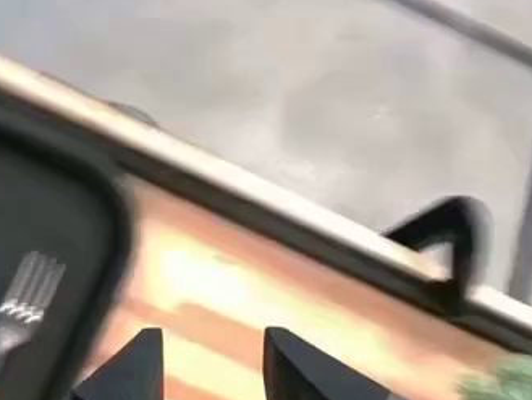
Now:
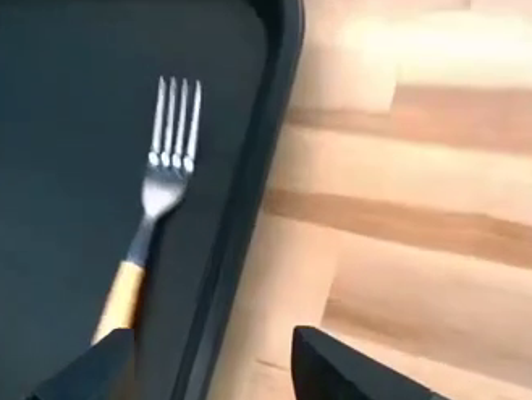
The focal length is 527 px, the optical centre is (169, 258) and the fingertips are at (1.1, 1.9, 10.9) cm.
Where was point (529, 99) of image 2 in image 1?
[247, 330]
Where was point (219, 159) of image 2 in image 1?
[57, 318]
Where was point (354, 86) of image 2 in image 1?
[154, 290]
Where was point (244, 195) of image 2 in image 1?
[79, 347]
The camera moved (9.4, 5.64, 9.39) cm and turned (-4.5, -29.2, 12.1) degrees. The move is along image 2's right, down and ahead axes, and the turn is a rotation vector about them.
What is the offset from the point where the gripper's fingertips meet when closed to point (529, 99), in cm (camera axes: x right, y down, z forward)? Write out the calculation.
Same point in image 1: (247, 330)
Lens distortion: small
Without the rotation = (247, 330) rotated by (4.5, 29.2, -12.1) degrees = (585, 245)
Shift in y = 245 − 99 = 146 px
Pixels from centre = 245 − 258 = -13 px
Depth = (focal length × move down − pixels from centre × move ahead) / shift = (527 × 5.64 − (-13) × 9.39) / 146 = (2972.28 − (-122.07)) / 146 = 3094.35 / 146 = 21.2 cm
Right of the camera ≈ 14.7 cm
Down from the camera ≈ -6.5 cm
Offset = (right, down, depth) − fingertips = (14.7, -6.5, 21.2) − (1.1, 1.9, 10.9) = (13.6, -8.4, 10.3) cm
Between the fingers? no
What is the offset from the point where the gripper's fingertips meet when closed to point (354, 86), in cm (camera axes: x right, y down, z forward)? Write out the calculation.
Same point in image 1: (154, 290)
Lens distortion: small
Without the rotation = (154, 290) rotated by (4.5, 29.2, -12.1) degrees = (445, 221)
Shift in y = 221 − 86 = 135 px
Pixels from centre = 221 − 258 = -37 px
Depth = (focal length × move down − pixels from centre × move ahead) / shift = (527 × 5.64 − (-37) × 9.39) / 135 = (2972.28 − (-347.43)) / 135 = 3319.71 / 135 = 24.6 cm
Right of the camera = (x − centre x) × depth / focal length = (354 − 169) × 24.6 / 527 = 8.6 cm
Down from the camera = (y − centre y) × depth / focal length = (86 − 258) × 24.6 / 527 = -8.0 cm
Offset = (right, down, depth) − fingertips = (8.6, -8.0, 24.6) − (1.1, 1.9, 10.9) = (7.5, -9.9, 13.7) cm
Between the fingers? no
